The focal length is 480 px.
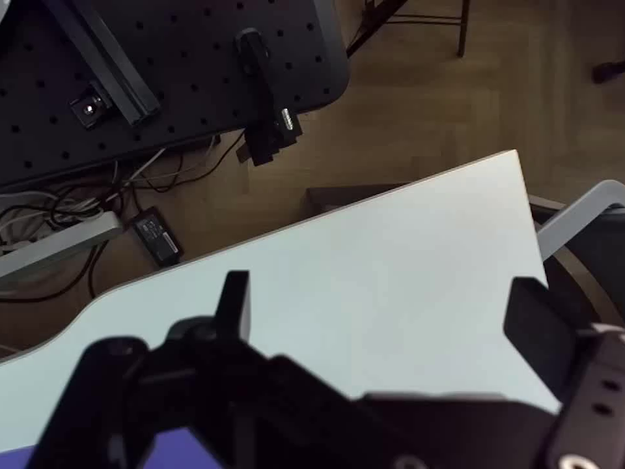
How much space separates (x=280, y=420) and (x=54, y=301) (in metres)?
1.22

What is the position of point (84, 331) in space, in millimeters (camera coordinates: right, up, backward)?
(-217, -93, -447)

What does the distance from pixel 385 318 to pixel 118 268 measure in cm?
83.7

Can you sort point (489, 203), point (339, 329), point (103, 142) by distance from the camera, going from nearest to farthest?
point (103, 142) < point (339, 329) < point (489, 203)

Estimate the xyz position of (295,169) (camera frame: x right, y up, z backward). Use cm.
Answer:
(-4.5, 17.3, -127.3)

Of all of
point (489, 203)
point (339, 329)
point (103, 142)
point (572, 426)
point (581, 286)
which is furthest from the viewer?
point (581, 286)

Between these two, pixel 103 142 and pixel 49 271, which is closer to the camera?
pixel 103 142

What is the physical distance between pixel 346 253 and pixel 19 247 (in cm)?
89.0

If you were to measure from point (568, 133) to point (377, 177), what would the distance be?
0.66 metres

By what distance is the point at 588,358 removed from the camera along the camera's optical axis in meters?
0.10

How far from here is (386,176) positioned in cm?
135.5

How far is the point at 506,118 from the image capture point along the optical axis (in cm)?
146.4

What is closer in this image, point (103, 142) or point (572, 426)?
point (572, 426)

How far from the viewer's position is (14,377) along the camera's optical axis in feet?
1.41

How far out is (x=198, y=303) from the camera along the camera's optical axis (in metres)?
0.48

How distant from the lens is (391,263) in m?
0.53

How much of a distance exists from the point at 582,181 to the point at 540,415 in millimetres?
1685

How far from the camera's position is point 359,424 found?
0.08 meters

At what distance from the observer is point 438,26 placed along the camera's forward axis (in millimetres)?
1383

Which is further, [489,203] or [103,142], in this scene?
[489,203]

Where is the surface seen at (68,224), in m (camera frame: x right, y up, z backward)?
(-0.566, 0.023, -1.085)

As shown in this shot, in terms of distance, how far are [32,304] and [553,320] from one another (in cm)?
123.8

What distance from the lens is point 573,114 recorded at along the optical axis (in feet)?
5.03
